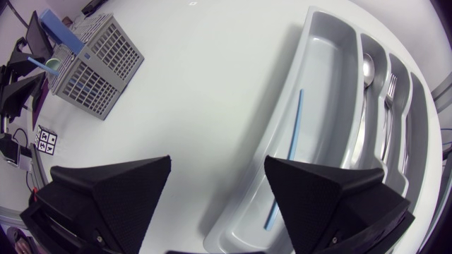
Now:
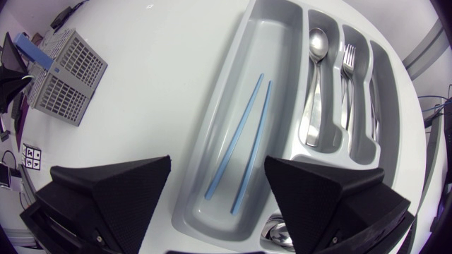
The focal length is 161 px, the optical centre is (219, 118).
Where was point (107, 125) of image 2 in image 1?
[138, 124]
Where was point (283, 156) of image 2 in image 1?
hidden
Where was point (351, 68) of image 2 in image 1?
[391, 98]
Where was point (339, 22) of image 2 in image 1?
[386, 50]
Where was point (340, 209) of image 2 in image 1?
on the gripper
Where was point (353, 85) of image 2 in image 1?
[392, 116]
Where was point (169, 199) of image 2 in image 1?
[199, 215]
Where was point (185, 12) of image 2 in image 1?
[233, 15]
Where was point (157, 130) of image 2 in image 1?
[197, 140]
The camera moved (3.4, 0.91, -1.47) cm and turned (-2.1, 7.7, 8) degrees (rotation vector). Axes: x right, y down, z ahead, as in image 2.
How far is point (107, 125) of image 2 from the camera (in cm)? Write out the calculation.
In image 1: (138, 124)
Lens distortion: too large to triangulate
Depth by eye ≈ 21.7 cm
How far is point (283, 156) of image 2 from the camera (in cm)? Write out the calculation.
In image 1: hidden, so can't triangulate
Depth by eye ≈ 13.9 cm
